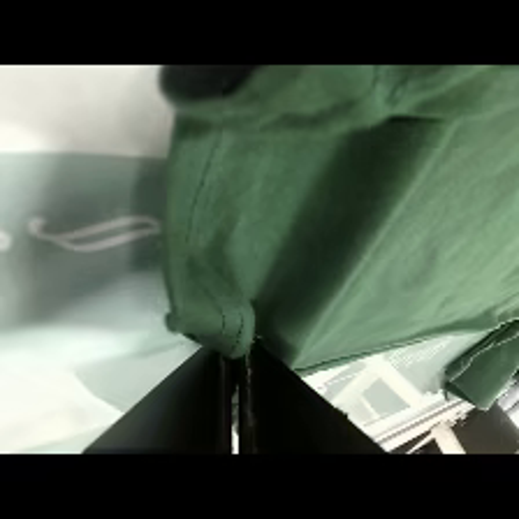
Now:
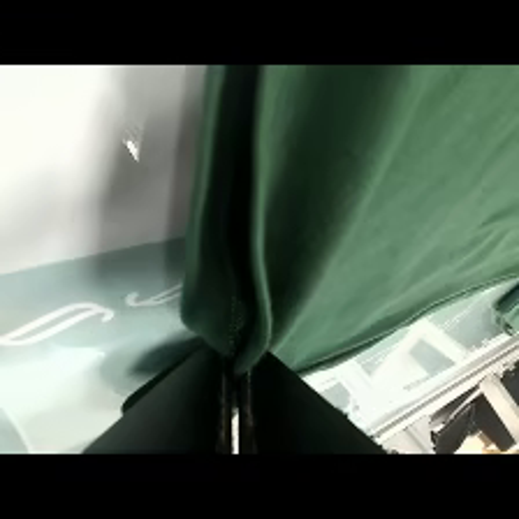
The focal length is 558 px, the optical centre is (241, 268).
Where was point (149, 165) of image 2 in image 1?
moved
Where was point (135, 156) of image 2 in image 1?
moved
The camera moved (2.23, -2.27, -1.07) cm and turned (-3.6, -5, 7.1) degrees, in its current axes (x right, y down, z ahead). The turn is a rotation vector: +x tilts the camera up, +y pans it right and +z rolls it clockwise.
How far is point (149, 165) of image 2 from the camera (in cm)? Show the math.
Same point in image 1: it moved, so can't triangulate
Depth ≈ 10.9 cm
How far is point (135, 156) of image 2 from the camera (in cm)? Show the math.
Same point in image 1: it moved, so can't triangulate
Depth ≈ 10.5 cm
